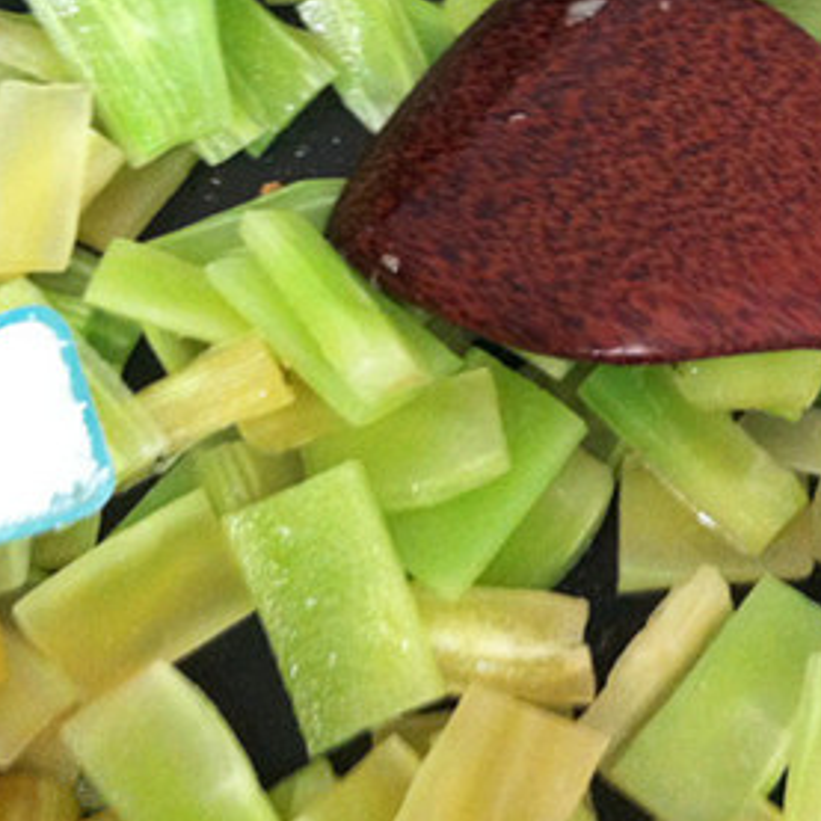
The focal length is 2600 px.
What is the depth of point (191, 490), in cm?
41.8
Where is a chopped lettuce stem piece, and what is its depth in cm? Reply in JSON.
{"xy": [194, 807], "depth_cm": 39.1}
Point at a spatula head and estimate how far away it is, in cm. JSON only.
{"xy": [626, 170], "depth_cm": 40.2}
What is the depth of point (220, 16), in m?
0.444
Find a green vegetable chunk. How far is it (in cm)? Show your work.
Position in the image: (336, 606)
Endpoints: (294, 487), (374, 724)
Apparent span = √((374 − 294)² + (724 − 487)²) = 250 px
True span ≈ 3.9 cm
Depth = focal length × true span / apparent span = 2600 × 3.9 / 250 = 40.6 cm
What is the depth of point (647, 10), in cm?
41.2
